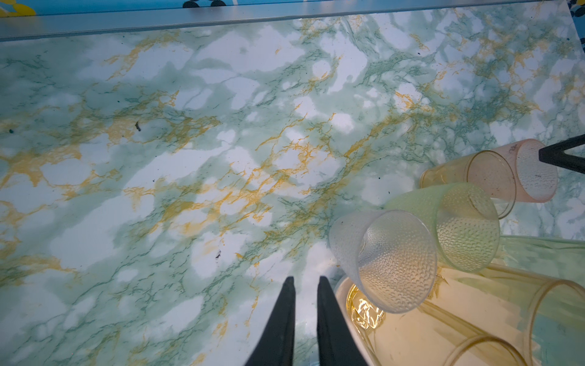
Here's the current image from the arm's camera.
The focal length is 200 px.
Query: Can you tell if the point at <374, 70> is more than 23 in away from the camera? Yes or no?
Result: No.
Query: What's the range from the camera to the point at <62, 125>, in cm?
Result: 20.3 cm.
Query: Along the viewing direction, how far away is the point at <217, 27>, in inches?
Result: 10.0 in.
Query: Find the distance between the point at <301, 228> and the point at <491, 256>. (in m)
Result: 0.190 m.
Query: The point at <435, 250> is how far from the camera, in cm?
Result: 18.2 cm.
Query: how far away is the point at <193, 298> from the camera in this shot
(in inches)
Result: 8.5 in.
